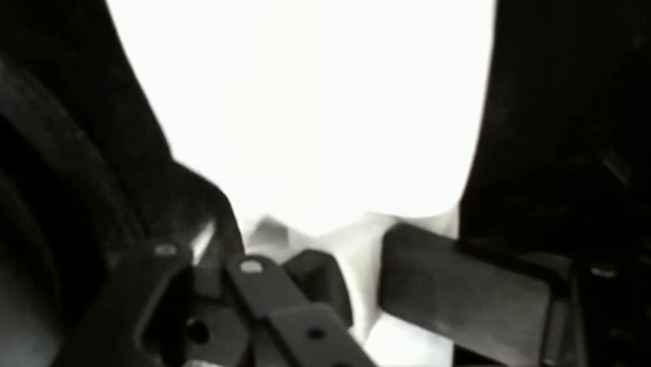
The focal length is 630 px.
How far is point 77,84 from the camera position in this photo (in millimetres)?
155

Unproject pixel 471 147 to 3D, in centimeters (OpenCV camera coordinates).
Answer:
(3.2, -0.8, 14.6)

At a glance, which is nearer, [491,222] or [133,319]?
[133,319]

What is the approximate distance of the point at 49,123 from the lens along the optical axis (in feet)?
0.53

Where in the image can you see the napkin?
(303,56)

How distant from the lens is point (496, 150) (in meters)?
0.15

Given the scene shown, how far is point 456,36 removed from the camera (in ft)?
0.44

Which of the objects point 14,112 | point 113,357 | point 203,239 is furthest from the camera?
point 203,239

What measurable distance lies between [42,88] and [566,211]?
0.434ft

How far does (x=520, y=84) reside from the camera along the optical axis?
0.14 metres

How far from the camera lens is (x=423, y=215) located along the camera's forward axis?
0.15 m

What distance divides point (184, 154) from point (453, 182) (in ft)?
0.22

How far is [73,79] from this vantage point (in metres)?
0.15

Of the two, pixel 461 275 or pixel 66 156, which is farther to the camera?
pixel 66 156

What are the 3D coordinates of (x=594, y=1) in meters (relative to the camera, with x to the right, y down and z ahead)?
(0.051, -0.035, 0.126)

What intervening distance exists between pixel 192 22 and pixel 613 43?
87mm

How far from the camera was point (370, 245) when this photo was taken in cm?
14.2
